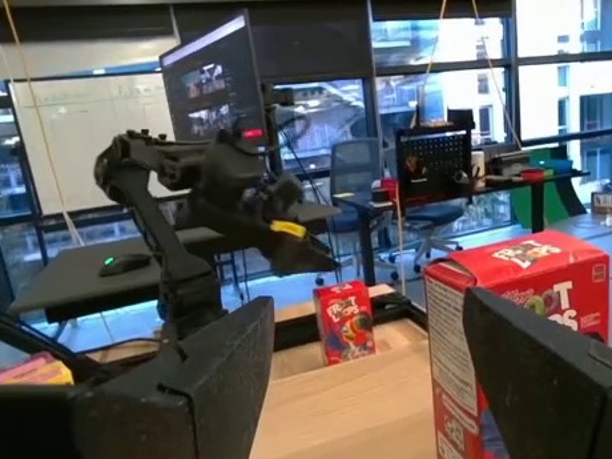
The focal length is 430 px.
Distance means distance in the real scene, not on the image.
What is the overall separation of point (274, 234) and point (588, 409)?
0.506 metres

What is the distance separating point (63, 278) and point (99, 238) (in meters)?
2.188

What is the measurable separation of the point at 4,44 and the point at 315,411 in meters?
3.498

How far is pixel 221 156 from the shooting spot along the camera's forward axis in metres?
0.514

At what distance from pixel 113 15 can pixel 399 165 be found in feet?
7.280

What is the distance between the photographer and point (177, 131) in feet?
4.690

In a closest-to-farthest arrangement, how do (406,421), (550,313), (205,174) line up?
(550,313)
(406,421)
(205,174)

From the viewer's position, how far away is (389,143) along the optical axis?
3718 mm

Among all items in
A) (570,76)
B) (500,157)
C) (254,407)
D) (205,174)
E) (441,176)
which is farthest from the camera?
(570,76)

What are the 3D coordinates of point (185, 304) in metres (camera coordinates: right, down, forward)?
(-0.177, 0.111, 0.657)

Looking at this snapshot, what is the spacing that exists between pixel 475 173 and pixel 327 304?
2.283 meters

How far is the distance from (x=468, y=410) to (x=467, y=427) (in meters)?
0.011

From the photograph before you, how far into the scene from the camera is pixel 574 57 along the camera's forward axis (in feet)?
13.427

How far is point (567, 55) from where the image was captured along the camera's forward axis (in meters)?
4.081

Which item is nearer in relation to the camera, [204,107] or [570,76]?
[204,107]

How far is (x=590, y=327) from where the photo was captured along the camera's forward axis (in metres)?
0.190

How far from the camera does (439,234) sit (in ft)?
11.907

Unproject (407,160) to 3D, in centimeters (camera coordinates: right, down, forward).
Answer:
(56.8, -38.4, 238.0)

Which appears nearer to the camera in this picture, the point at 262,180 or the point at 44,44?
the point at 262,180

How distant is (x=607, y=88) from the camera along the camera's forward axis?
423.6 centimetres

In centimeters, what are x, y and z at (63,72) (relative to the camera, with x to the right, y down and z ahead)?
(-161.5, -104.8, 298.2)

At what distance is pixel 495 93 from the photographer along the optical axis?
3.910 meters

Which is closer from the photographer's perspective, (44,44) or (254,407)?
(254,407)
